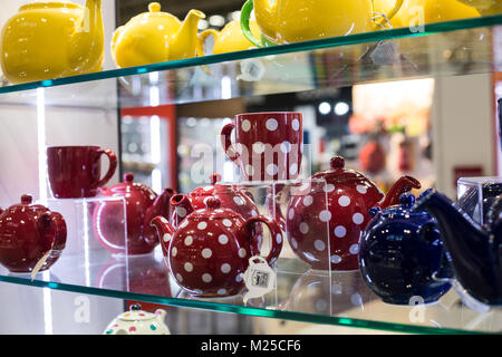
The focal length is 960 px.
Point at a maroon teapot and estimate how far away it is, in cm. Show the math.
Pixel: (336, 215)
Edges: (295, 251), (409, 176)
Size in the image = √((409 − 295)² + (251 − 176)²) = 136 px
Real size ≈ 19.1 cm
Distance = focal length × real size ÷ size in the image = 960 × 19.1 ÷ 136 = 134.8 cm
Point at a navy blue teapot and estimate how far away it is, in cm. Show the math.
Pixel: (404, 256)
Edges: (388, 208), (420, 302)
Size in the image = √((420 − 388)² + (302 − 208)²) = 99 px
Real size ≈ 12.1 cm
Distance = focal length × real size ÷ size in the image = 960 × 12.1 ÷ 99 = 117.3 cm
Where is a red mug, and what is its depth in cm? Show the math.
Pixel: (266, 145)
Edges: (221, 141), (302, 148)
Size in the image = √((302 − 221)² + (148 − 141)²) = 81 px
Real size ≈ 11.6 cm
Distance = focal length × real size ÷ size in the image = 960 × 11.6 ÷ 81 = 137.5 cm
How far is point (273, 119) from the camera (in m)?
1.353
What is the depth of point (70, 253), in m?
1.590
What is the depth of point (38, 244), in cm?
149.6
